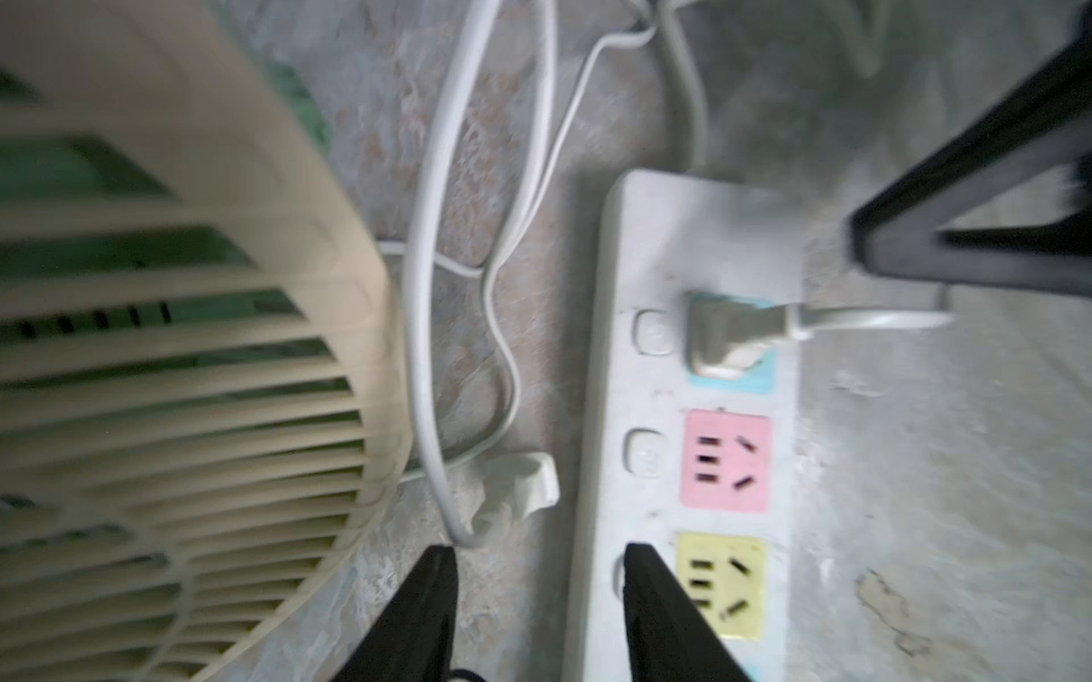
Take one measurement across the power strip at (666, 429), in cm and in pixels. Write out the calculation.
Real size ≈ 7.9 cm
Edges: (585, 424), (793, 439)
Size in the image = √((793 − 585)² + (439 − 424)²) = 209 px
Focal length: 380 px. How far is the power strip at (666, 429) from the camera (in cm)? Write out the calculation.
Depth = focal length × real size / size in the image = 380 × 7.9 / 209 = 14.4 cm
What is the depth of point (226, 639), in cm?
11.1
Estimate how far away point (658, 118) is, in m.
0.178
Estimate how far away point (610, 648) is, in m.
0.135
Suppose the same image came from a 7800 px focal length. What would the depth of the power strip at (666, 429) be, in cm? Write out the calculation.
Depth = focal length × real size / size in the image = 7800 × 7.9 / 209 = 294.8 cm
